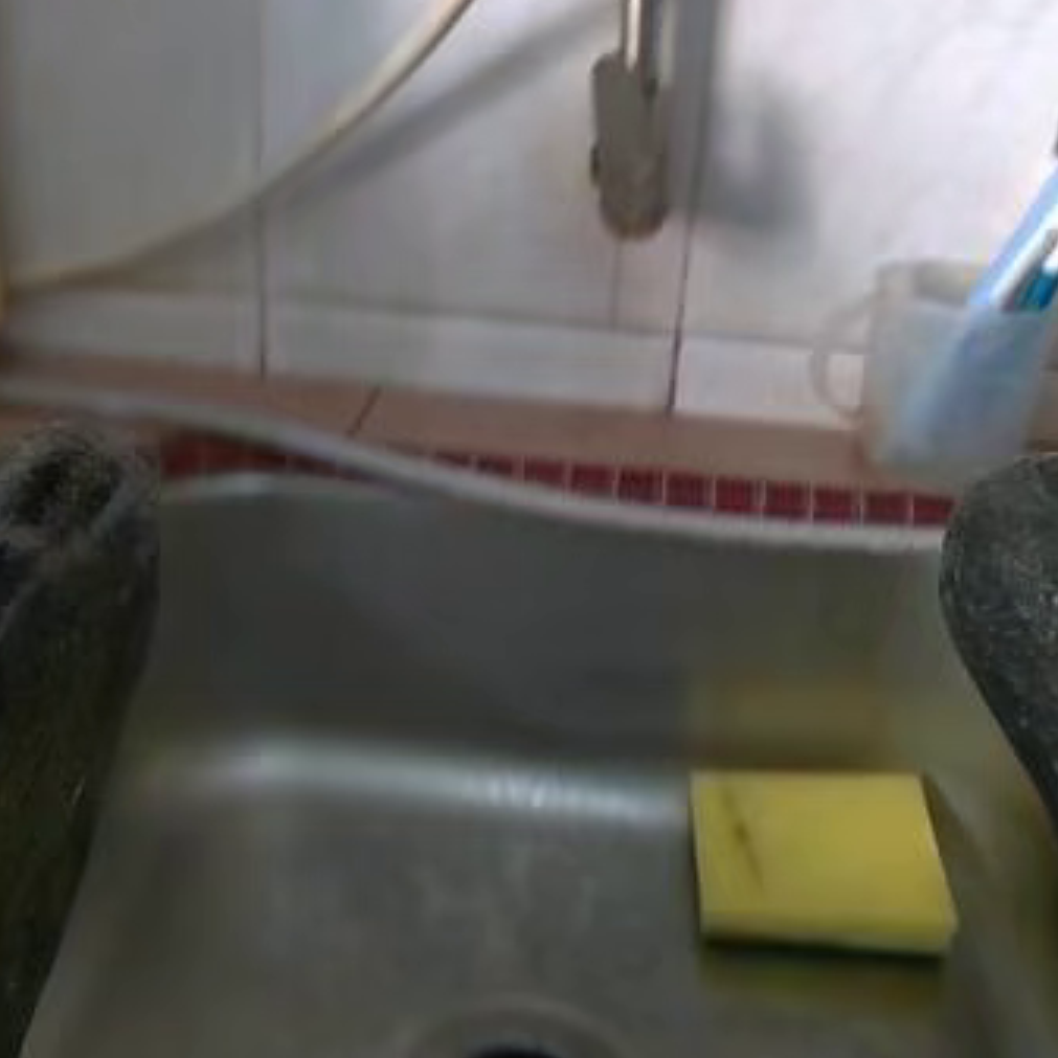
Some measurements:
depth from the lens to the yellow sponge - 0.482 metres.
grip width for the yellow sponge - 0.092 metres.
